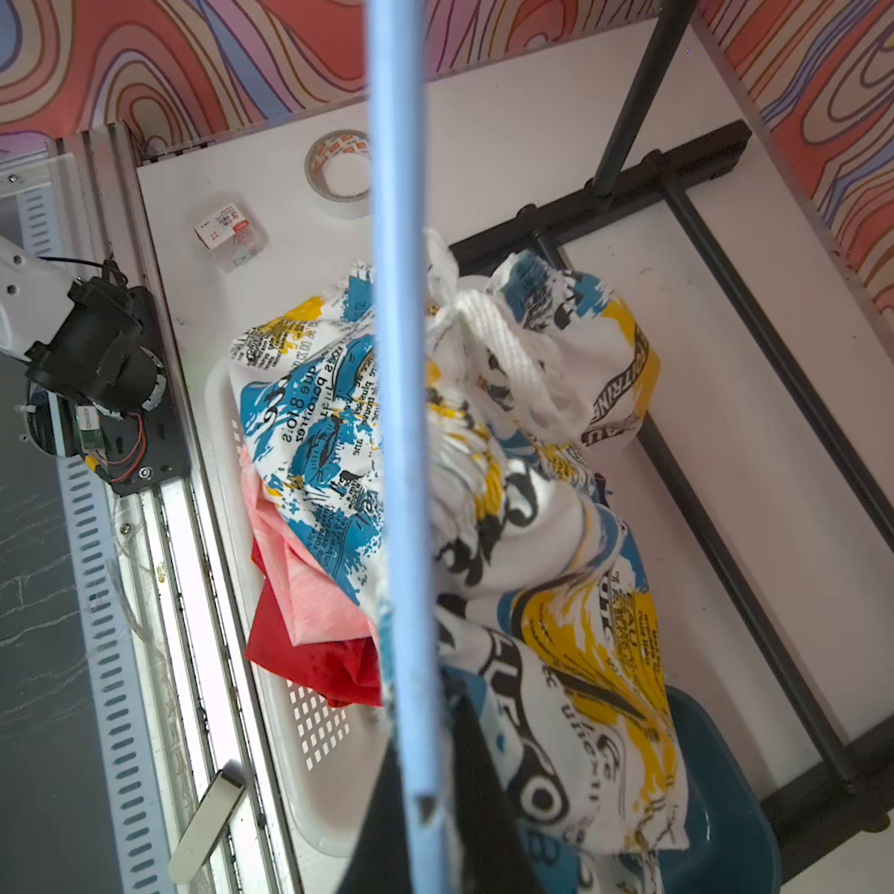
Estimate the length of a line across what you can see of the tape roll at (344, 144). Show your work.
Real size ≈ 10.0 cm
Edges: (337, 131), (337, 217)
Size in the image = 217 − 131 = 86 px
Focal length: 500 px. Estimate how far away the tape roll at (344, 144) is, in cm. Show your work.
Depth = focal length × real size ÷ size in the image = 500 × 10.0 ÷ 86 = 58.1 cm
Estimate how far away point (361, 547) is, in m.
0.335
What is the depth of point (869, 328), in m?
0.536
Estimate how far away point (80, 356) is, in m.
0.382
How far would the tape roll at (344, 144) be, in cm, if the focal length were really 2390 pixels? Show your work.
Depth = focal length × real size ÷ size in the image = 2390 × 10.0 ÷ 86 = 277.9 cm
